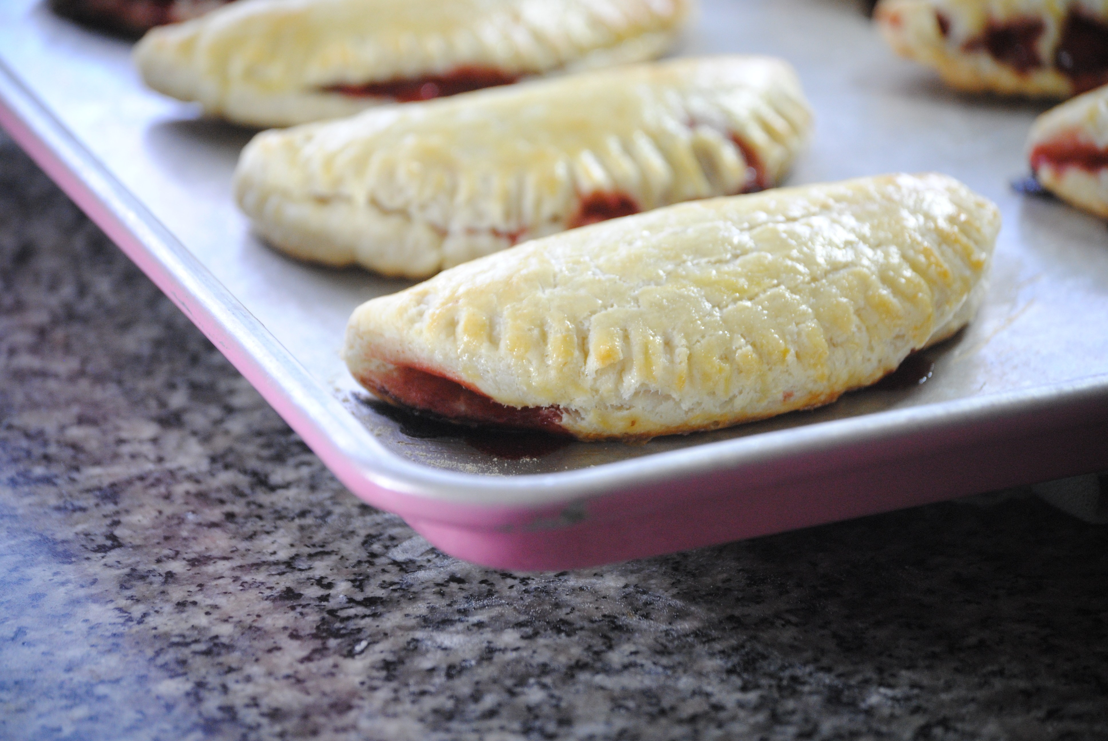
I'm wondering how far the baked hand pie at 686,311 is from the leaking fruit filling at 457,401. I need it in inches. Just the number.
1.8
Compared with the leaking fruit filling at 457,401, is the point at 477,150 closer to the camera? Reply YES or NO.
NO.
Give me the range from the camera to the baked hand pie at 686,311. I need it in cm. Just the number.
32.2
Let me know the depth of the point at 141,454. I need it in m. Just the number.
0.359
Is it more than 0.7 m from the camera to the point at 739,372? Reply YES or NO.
NO.
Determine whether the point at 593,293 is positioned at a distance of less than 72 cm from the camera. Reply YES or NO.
YES.
